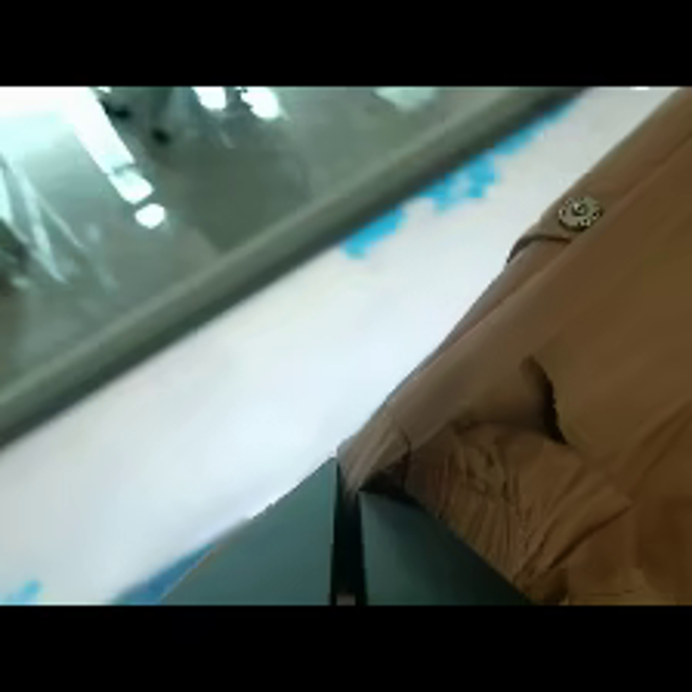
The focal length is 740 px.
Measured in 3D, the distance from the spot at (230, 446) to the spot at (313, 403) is 10.7 centimetres.
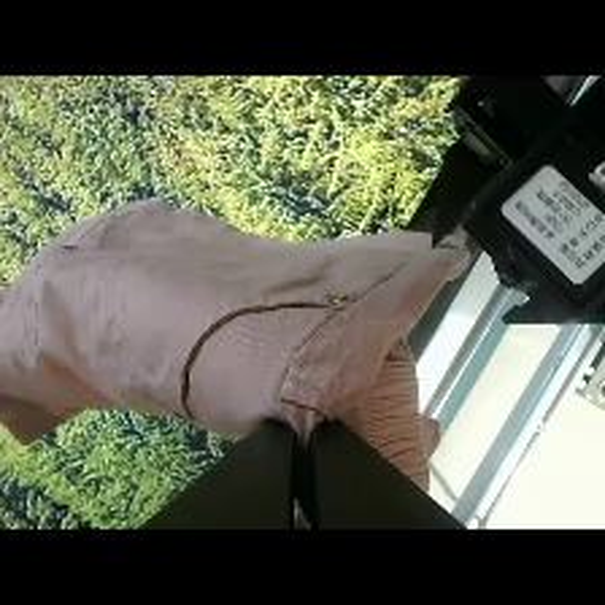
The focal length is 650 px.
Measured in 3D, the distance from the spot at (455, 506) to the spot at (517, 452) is 6.8 centimetres.
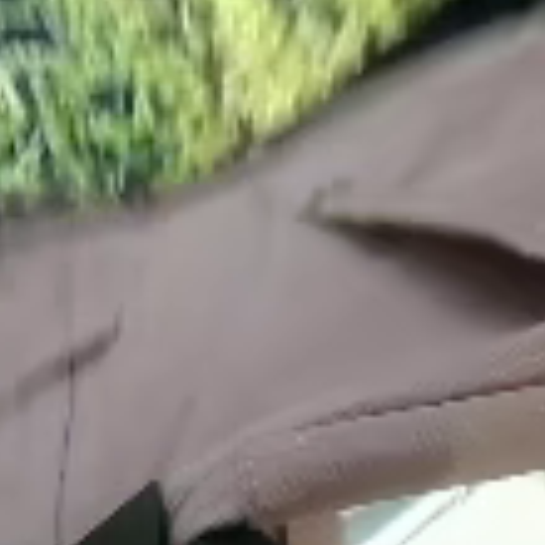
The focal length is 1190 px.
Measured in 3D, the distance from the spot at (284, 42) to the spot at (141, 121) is 6.4 centimetres.
